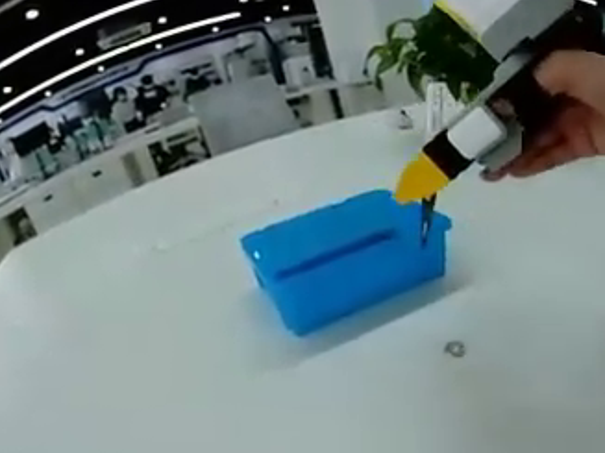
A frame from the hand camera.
(1) how far away is pixel (221,69) from pixel (259,344)
Report lengths in cm.
Solution: 541.5 cm
(2) What depth does the camera see pixel (198,330) at? Report lengths in cm.
Solution: 35.0 cm
(3) From the camera, how far is pixel (111,307)? Report lengths in cm.
Solution: 43.4 cm
(4) Any idea how far pixel (158,30) is from pixel (302,189)? Report lengths in cm.
Solution: 529.9 cm
(5) What's the as-the-crow-flies distance from pixel (198,330) to pixel (111,307)? Report lengths in cm.
Solution: 16.1 cm
(6) distance from camera to pixel (302,189)? Report lengths in cm.
Solution: 65.4 cm
(7) Checking: how far is pixel (158,30) from my camera right now? Report lengths in cm.
Solution: 474.2 cm
